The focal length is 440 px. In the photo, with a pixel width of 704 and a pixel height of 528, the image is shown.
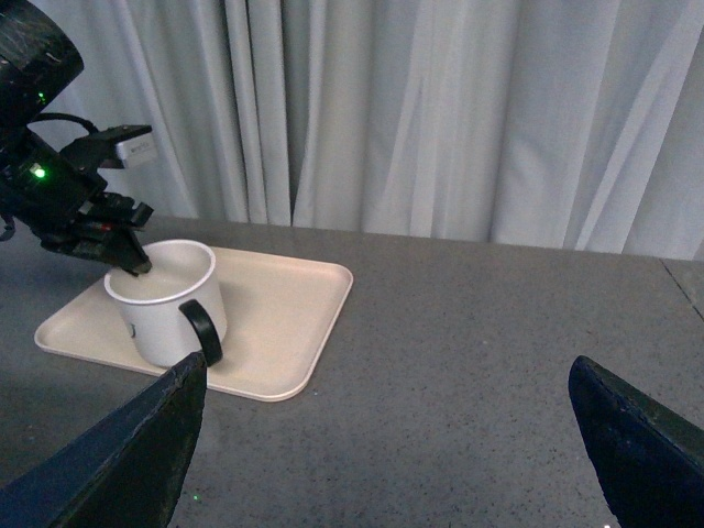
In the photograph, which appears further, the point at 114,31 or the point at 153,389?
the point at 114,31

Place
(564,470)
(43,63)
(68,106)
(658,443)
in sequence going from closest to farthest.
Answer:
(658,443), (43,63), (564,470), (68,106)

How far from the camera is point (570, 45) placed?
0.462 m

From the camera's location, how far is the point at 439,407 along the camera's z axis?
38.8cm

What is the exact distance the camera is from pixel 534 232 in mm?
608

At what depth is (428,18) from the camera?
1.532 feet

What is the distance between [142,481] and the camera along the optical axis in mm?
74

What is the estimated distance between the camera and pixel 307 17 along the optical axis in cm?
52.3

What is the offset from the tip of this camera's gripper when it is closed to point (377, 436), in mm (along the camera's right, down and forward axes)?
(13, 116, 263)

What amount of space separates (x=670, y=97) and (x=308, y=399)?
0.495 m

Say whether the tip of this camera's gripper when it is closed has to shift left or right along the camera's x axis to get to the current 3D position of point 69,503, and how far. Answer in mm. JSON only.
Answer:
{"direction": "left", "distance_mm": 46}

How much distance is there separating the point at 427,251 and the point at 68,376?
46.0 centimetres

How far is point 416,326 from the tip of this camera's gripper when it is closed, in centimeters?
39.4

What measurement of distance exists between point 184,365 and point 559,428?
36.6cm

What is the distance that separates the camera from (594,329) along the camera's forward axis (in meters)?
0.479

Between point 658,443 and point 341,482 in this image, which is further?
point 341,482

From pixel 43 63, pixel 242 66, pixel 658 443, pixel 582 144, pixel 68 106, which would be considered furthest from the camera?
pixel 68 106

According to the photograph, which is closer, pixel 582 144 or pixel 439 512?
pixel 439 512

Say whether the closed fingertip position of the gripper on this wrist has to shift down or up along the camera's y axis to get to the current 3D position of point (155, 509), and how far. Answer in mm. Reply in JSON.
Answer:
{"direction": "down", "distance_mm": 21}

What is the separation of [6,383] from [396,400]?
0.374 meters

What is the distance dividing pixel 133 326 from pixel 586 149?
53.3 cm

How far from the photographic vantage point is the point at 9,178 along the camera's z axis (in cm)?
31.3

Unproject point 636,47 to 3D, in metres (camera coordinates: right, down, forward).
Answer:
(0.298, -0.233, 0.456)

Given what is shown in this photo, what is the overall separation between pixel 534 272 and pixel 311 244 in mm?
315

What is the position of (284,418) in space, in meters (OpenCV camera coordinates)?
(-0.059, 0.130, 0.380)

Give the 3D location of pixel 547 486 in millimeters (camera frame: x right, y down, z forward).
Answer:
(145, 162, 323)

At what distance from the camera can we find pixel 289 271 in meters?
0.588
